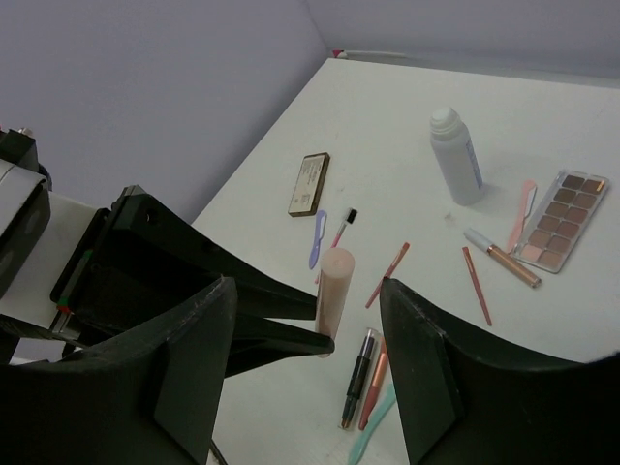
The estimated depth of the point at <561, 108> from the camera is 51.6 centimeters.
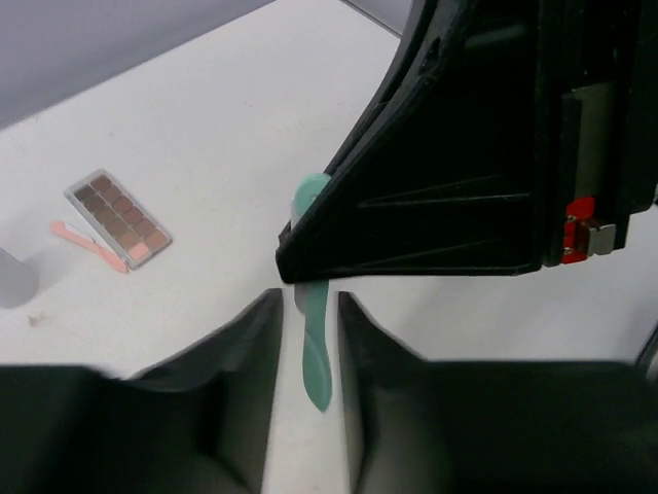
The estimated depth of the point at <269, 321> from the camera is 12.8 centimeters.
